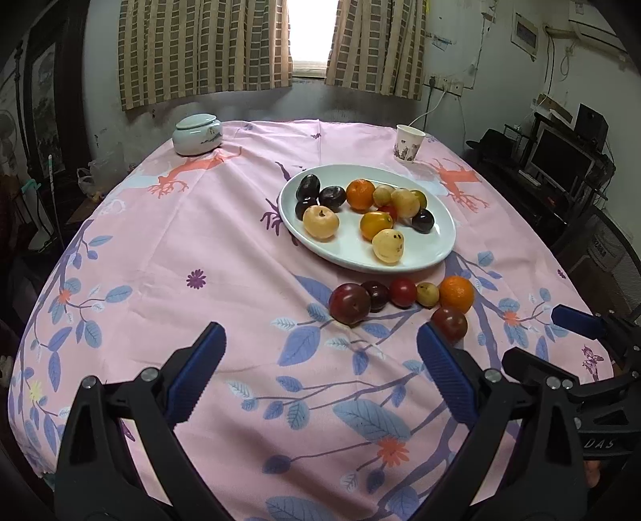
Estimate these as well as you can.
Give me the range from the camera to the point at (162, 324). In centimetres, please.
about 21.1 centimetres

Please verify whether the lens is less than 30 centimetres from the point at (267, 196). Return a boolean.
false

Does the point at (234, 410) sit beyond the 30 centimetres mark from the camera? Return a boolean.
false

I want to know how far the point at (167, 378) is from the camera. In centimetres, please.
about 6.6 centimetres

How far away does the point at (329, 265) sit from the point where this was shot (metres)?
about 0.282 metres

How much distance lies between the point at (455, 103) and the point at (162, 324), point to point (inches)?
about 61.3 inches

